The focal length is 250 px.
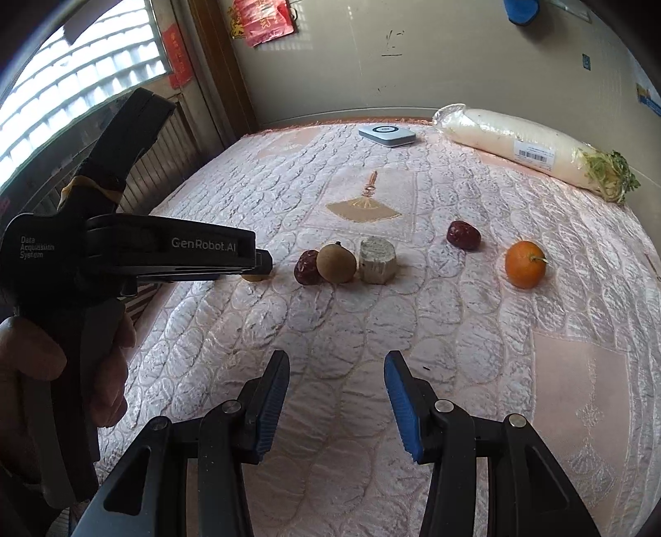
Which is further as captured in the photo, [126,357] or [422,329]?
[126,357]

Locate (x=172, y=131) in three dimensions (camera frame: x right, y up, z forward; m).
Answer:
(-0.418, 0.425, 0.470)

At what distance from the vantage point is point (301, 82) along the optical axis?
545 millimetres

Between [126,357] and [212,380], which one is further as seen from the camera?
[126,357]

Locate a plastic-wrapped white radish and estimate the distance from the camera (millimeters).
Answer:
(517,147), 227 millimeters

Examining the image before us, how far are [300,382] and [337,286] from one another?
0.073 meters

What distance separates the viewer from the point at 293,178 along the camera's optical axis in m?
0.306

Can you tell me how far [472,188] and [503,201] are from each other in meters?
0.037

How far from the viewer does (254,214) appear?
0.267 meters

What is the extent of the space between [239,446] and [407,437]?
54 millimetres

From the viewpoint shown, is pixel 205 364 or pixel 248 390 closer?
pixel 248 390

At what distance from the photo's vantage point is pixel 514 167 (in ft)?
0.806

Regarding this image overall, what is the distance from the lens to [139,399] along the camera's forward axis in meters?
0.147

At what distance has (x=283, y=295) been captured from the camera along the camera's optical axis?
0.185 meters

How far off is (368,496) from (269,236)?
0.724 ft

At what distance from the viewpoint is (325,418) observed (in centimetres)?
12.4

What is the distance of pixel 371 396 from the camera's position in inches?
5.02

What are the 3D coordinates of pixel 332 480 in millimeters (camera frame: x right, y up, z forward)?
(0, -93, 102)
